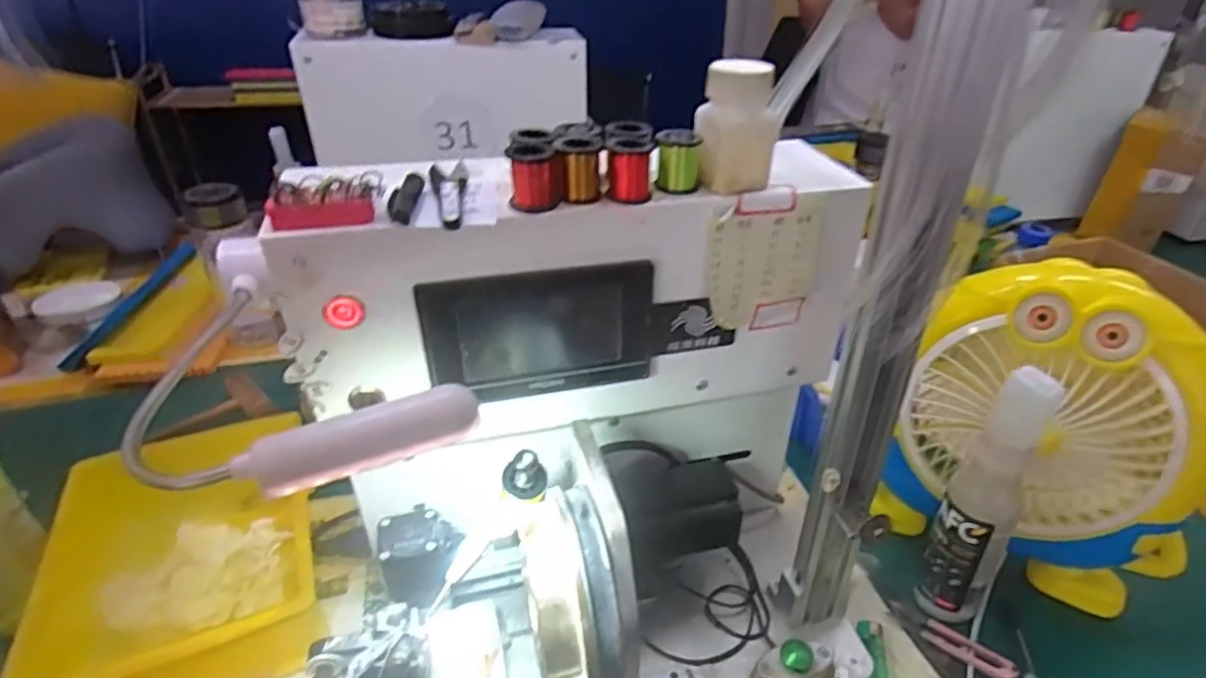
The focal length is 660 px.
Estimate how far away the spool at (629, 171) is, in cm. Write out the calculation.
Edges: (629, 134), (628, 204)
True size ≈ 4.0 cm
Size in pixels = √((629 − 628)² + (204 − 134)²) = 70 px
Distance = focal length × true size ÷ size in pixels = 660 × 4.0 ÷ 70 = 37.7 cm
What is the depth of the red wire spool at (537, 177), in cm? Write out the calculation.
Edges: (533, 140), (533, 213)
True size ≈ 4.0 cm
Size in pixels = 213 − 140 = 73 px
Distance = focal length × true size ÷ size in pixels = 660 × 4.0 ÷ 73 = 36.2 cm
